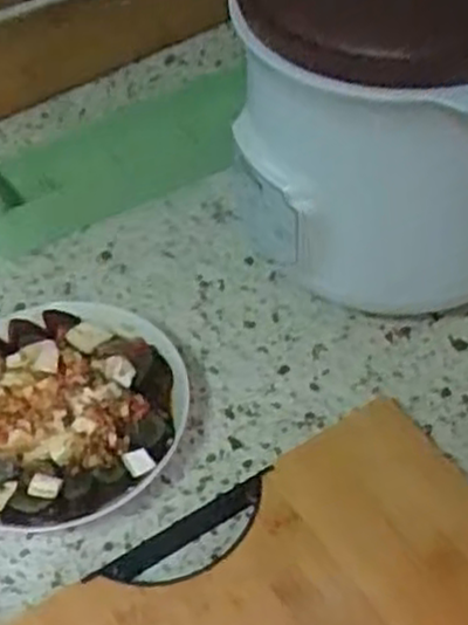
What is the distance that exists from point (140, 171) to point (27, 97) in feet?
0.447

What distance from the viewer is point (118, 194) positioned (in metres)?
0.734

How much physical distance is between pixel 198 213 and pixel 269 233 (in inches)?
5.24

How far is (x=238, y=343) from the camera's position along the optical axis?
60.9 centimetres

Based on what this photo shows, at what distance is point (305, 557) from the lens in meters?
0.470

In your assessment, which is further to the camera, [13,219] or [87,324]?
[13,219]

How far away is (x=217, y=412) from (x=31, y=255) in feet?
0.690

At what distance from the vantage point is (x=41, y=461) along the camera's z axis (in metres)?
0.534

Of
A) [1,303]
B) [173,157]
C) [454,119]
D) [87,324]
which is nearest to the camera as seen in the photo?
[454,119]

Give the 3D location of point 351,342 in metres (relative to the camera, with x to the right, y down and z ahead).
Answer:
(0.079, 0.020, 0.598)

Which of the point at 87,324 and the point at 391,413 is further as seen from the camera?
the point at 87,324

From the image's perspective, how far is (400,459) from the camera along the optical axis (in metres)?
0.496

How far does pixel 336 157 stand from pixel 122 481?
0.221m

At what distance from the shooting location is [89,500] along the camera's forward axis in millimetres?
513

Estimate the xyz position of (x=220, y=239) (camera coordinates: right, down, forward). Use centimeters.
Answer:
(-1.0, -5.5, 68.2)

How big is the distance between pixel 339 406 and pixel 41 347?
194 millimetres

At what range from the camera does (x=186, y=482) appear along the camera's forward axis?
1.776 ft

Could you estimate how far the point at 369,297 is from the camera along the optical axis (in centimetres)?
58.4

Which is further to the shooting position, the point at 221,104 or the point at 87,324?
the point at 221,104

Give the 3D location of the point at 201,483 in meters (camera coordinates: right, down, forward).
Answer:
(-0.020, 0.105, 0.539)

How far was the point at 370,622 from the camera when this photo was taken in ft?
1.464

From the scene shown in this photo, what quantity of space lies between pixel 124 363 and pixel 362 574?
0.202 m

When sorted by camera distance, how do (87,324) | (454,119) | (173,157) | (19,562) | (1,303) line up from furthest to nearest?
1. (173,157)
2. (1,303)
3. (87,324)
4. (19,562)
5. (454,119)
